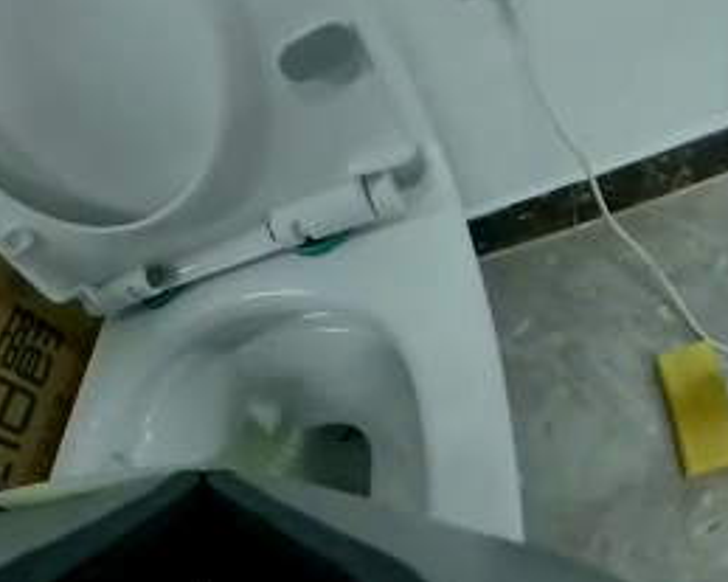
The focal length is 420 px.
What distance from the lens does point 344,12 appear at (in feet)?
0.59

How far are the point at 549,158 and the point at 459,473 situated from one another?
50.5cm

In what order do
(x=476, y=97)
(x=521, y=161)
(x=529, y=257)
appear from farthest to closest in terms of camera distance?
(x=529, y=257), (x=521, y=161), (x=476, y=97)

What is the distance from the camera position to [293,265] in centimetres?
31.1

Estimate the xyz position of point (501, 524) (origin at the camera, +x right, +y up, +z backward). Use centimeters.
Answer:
(6.2, -9.7, -17.7)

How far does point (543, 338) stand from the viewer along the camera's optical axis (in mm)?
608

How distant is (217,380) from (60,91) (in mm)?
293

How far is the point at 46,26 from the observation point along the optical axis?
17.6cm

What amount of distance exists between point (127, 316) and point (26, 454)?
0.660 feet

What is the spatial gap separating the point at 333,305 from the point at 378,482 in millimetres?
190

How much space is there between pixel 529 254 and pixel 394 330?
0.51 meters

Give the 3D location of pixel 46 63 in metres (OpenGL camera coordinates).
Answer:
(-0.191, 0.146, -0.192)

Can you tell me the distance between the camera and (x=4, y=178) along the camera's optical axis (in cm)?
23.9

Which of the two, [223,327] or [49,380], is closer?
[223,327]

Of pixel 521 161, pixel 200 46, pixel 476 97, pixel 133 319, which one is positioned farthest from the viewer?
pixel 521 161

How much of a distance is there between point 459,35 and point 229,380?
0.44m

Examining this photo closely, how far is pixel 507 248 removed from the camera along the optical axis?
0.70m

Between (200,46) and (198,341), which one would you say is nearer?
(200,46)

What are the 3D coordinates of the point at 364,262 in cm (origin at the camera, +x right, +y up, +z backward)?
(0.0, 1.8, -28.7)

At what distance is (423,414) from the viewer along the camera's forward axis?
22.0 centimetres

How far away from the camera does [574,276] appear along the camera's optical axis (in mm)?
640

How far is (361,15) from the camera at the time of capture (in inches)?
7.24

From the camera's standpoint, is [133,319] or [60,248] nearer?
[60,248]
